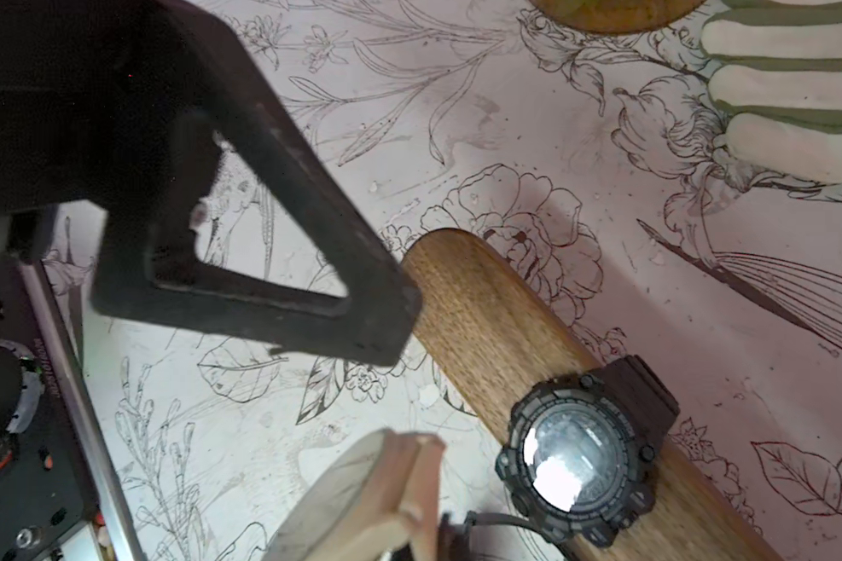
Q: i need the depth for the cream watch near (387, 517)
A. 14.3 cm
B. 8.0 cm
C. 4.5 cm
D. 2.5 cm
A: B
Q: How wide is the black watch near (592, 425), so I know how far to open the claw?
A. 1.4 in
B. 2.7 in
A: B
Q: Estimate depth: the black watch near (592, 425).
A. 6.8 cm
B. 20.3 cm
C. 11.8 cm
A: B
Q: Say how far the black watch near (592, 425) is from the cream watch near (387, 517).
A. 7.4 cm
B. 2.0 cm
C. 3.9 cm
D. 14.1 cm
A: D
